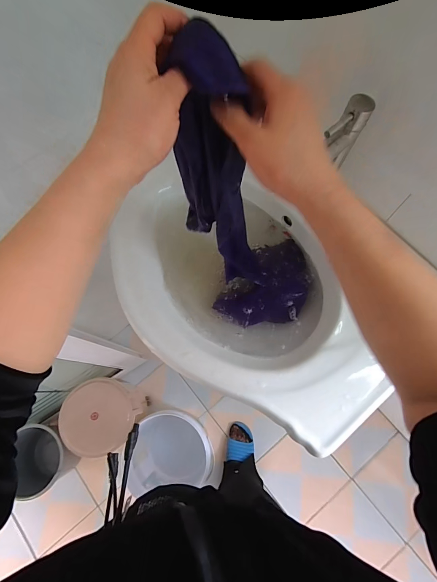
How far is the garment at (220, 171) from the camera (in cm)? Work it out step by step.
Endpoints: (187, 21), (285, 323)
Real size ≈ 40.0 cm
Apparent size = √((285 - 187)² + (323 - 21)²) = 318 px
Focal length ≈ 310 px
Distance = focal length · real size / apparent size = 310 · 40.0 / 318 = 39.0 cm
